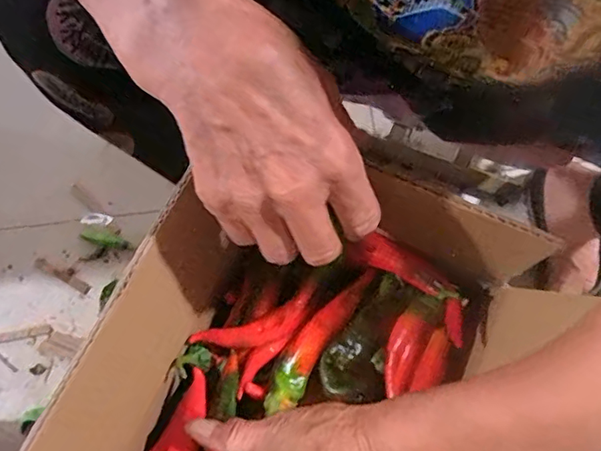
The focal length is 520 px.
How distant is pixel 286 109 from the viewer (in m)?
0.218

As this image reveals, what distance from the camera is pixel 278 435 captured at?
0.300 m

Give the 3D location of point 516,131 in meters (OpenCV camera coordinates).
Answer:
(0.174, -0.076, 0.417)

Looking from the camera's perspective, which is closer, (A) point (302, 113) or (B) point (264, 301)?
(A) point (302, 113)

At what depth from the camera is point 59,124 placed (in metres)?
0.705

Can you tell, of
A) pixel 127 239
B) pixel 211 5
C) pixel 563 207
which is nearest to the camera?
pixel 211 5

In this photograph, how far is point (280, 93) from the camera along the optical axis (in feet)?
0.713

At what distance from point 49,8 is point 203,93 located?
0.418 feet

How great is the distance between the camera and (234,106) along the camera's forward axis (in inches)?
8.51

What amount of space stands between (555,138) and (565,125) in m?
0.012

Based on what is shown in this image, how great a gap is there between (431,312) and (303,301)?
0.274ft

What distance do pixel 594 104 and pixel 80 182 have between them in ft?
1.939

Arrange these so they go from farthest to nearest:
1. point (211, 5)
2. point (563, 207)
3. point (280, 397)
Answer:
point (563, 207), point (280, 397), point (211, 5)

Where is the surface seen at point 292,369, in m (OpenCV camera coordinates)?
(-0.005, 0.093, 0.332)

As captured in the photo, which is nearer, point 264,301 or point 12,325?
point 264,301

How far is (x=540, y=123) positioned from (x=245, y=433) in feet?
1.038

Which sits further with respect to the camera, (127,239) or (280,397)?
(127,239)

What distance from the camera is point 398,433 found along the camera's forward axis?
0.263 m

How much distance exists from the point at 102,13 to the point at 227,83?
0.072 metres

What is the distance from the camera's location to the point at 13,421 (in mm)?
588

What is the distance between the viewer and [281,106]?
218 millimetres

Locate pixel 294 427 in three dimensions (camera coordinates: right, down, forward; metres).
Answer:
(-0.004, 0.117, 0.299)

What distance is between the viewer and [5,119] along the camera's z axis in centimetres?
70.2
